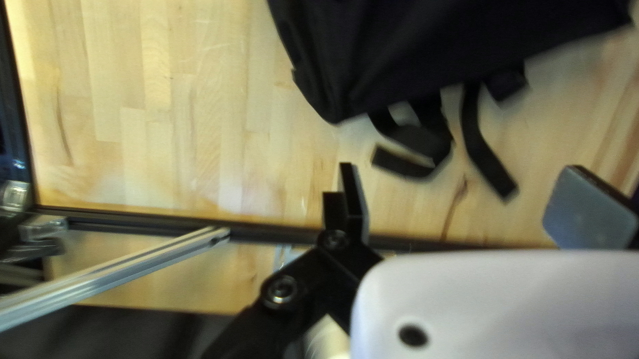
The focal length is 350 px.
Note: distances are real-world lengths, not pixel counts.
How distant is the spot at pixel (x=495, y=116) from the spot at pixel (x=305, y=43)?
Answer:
About 26.0 cm.
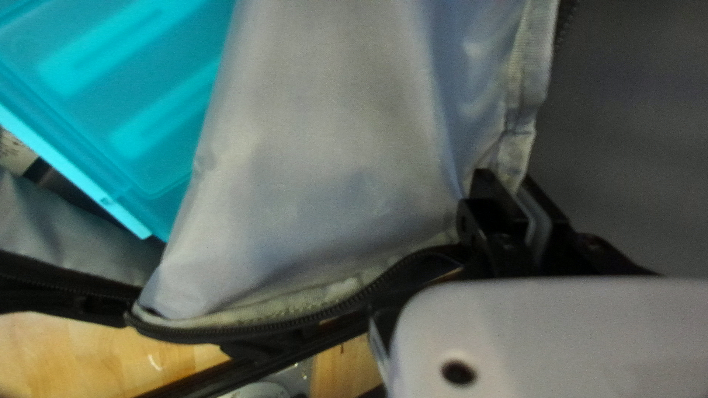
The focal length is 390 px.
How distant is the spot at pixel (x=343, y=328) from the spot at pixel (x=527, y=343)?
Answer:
About 38.6 cm.
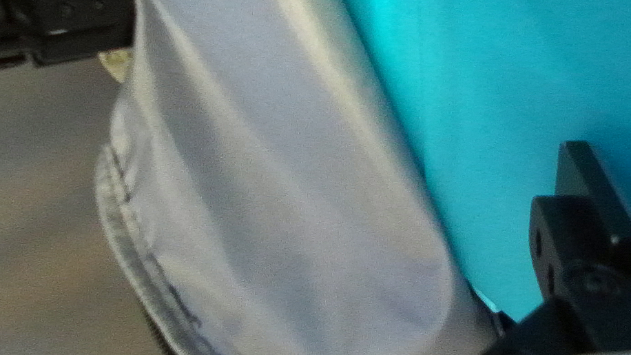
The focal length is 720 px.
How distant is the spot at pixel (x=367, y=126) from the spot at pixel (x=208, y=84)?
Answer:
About 7.0 cm.
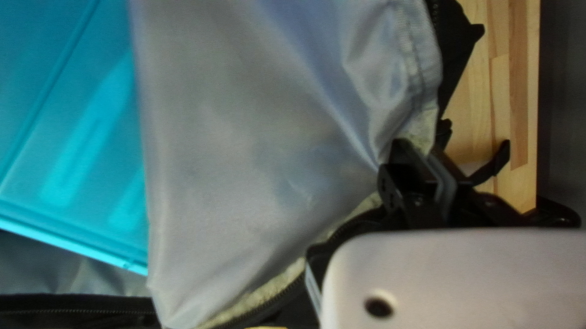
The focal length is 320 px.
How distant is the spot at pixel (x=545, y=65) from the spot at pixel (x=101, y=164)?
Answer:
About 49.1 cm.
